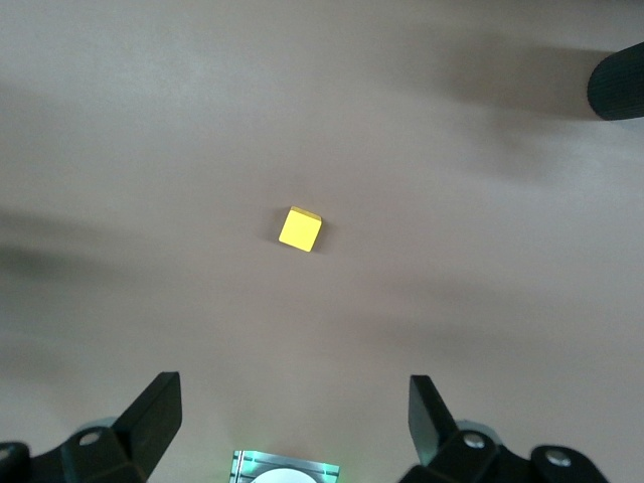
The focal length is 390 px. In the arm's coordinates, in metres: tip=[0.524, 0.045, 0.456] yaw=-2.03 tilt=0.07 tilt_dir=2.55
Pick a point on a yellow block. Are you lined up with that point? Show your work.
Yellow block: pixel (300, 230)
Spot straight below the gripper: (316, 232)
Gap right in the picture ≈ -0.024 m
Gap up in the picture ≈ 0.001 m
Picture right, in the arm's axes = (cos(yaw), sin(yaw)) = (cos(-2.03), sin(-2.03)) = (-0.443, -0.896)
Picture up, in the arm's axes = (-sin(yaw), cos(yaw)) = (0.896, -0.443)
Move = gap right * picture right + gap up * picture up = -0.024 * (-0.443, -0.896) + 0.001 * (0.896, -0.443) = (0.012, 0.021) m
Target = tip + move = (0.524, 0.045) + (0.012, 0.021) = (0.536, 0.066) m
Distance to move = sqrt(0.012^2 + 0.021^2) = 0.024 m
Lined up (within 0.02 m)? 0.024 >= 0.02, so no
